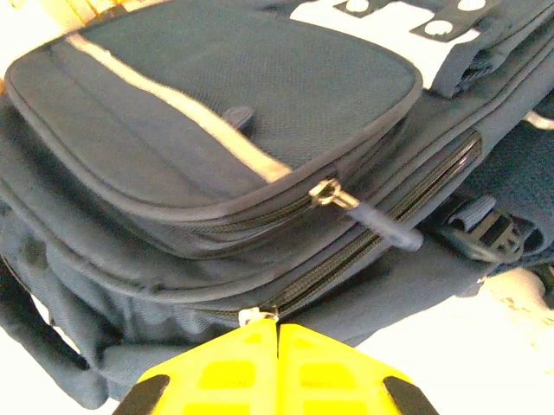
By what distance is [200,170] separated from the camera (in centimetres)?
12.9

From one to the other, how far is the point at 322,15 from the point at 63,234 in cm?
20.1

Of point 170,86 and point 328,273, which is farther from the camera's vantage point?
point 170,86

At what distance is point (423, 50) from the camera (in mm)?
186

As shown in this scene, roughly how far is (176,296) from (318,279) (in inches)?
2.05

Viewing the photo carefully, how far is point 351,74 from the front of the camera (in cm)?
16.3

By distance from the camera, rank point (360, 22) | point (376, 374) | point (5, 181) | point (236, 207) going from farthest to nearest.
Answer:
point (360, 22), point (5, 181), point (236, 207), point (376, 374)

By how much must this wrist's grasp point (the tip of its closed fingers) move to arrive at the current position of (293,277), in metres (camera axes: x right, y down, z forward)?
(0.005, -0.011, 0.033)

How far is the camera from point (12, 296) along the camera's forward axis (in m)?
0.197

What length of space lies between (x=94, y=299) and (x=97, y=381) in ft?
0.183

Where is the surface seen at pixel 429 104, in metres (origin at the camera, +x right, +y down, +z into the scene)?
(0.078, -0.054, 0.173)

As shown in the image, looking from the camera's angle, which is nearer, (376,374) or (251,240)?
(376,374)

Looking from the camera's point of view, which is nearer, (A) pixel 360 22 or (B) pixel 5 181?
(B) pixel 5 181

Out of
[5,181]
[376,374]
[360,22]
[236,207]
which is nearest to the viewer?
[376,374]

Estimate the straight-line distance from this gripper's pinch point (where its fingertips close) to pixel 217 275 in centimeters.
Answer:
3.7

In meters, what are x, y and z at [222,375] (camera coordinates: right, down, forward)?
(-0.011, 0.033, 0.068)

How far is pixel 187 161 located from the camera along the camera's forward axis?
0.135 meters

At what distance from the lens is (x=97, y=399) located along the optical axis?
0.177 metres

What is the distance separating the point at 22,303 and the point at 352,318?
7.43 inches

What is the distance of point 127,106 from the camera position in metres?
0.168

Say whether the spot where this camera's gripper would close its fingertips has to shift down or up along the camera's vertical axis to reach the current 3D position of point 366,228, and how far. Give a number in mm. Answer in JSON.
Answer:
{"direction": "up", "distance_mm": 29}

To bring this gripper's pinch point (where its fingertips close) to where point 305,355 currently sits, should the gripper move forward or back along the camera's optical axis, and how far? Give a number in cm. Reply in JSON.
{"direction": "back", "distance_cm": 2.1}

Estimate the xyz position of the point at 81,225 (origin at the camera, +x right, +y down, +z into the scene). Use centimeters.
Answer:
(-7.9, 0.6, 13.6)

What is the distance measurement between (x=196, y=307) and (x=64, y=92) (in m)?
0.149

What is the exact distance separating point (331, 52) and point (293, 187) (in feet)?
0.328

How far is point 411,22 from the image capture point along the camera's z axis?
206 mm

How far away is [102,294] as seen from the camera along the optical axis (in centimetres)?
14.5
